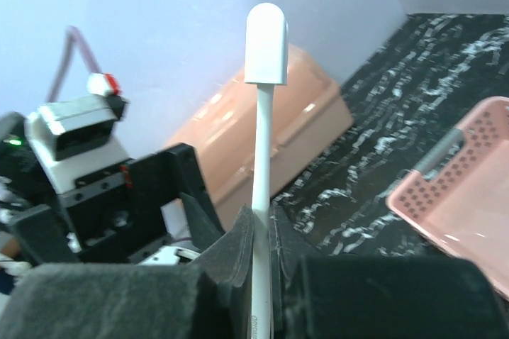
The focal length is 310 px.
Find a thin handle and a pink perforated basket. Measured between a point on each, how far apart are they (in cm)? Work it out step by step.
Thin handle: at (427, 164), depth ≈ 41.7 cm
Pink perforated basket: at (485, 207), depth ≈ 41.4 cm
Gap across the image ≈ 9.8 cm
Depth gap = 41.7 - 41.4 = 0.3 cm
Distance = √(gap across the image² + depth gap²) = √(9.8² + 0.3²) = 9.8 cm
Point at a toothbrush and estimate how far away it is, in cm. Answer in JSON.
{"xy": [266, 55], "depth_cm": 11.2}
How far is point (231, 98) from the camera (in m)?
0.650
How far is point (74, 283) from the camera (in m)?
0.033
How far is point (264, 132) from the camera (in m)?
0.128
